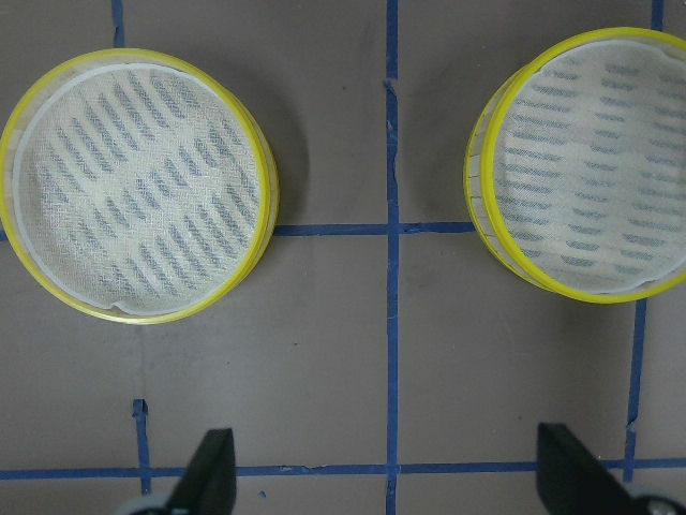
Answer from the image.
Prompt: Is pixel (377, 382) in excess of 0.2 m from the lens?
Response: yes

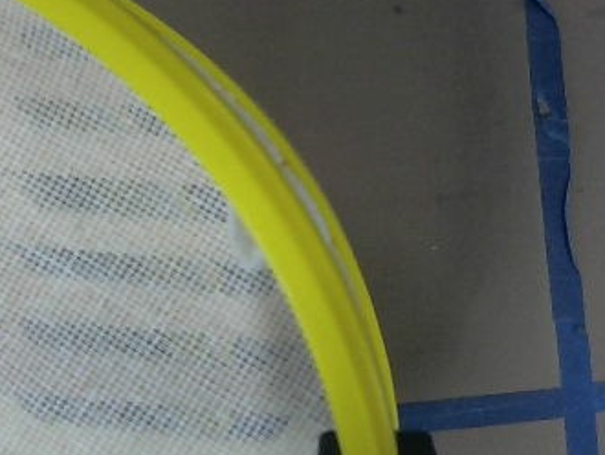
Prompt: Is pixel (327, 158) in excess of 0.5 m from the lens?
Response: no

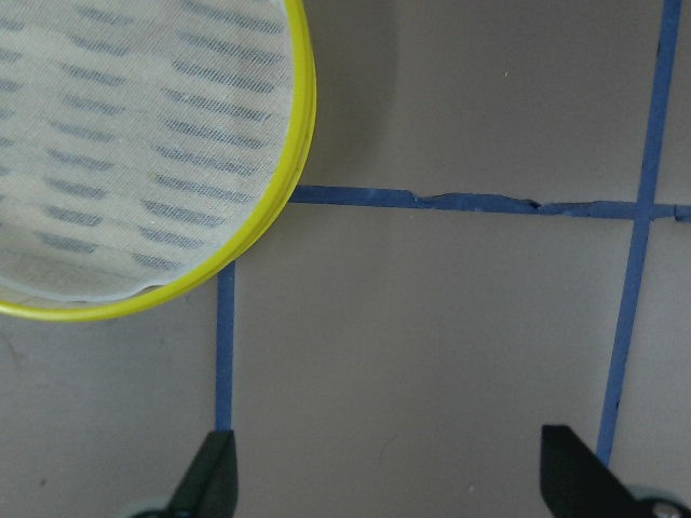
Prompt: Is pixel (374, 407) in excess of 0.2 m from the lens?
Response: yes

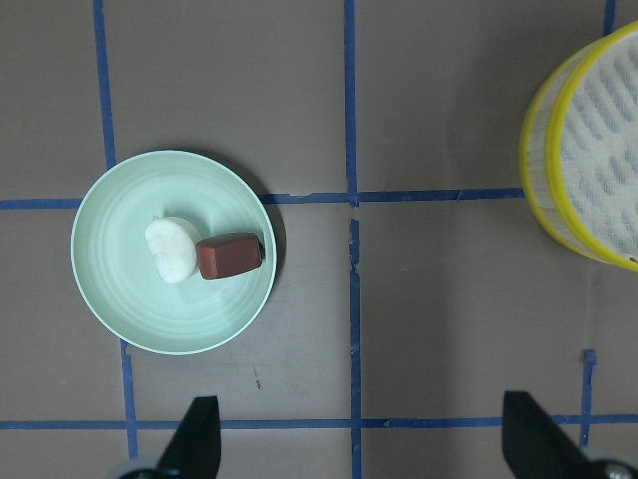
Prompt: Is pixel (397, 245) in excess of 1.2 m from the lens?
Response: no

